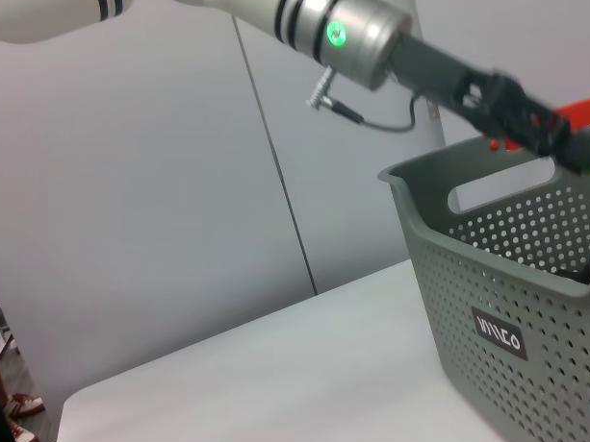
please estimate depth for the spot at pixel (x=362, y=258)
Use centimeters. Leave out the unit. 91.1
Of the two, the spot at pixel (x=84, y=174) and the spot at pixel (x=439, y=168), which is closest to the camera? spot at pixel (x=439, y=168)
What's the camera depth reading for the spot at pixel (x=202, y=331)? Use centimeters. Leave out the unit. 87.6
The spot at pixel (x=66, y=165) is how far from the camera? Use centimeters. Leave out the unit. 79.3
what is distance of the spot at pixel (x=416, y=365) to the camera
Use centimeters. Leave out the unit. 57.9
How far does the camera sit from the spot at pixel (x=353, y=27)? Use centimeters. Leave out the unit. 43.3
